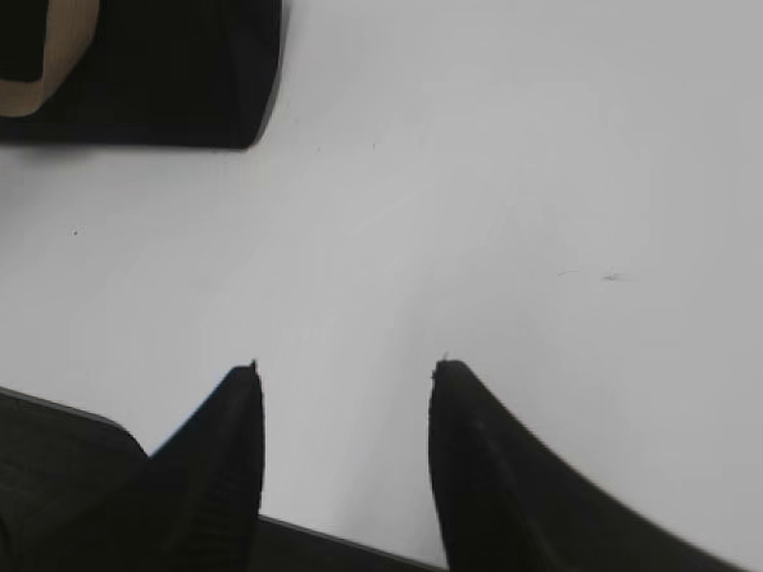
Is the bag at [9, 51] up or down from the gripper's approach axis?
up
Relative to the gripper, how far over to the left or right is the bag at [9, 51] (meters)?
left: 0.190 meters
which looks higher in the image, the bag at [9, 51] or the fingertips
the bag at [9, 51]
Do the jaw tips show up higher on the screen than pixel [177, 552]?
yes
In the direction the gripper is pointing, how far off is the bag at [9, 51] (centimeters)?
about 29.3 centimeters
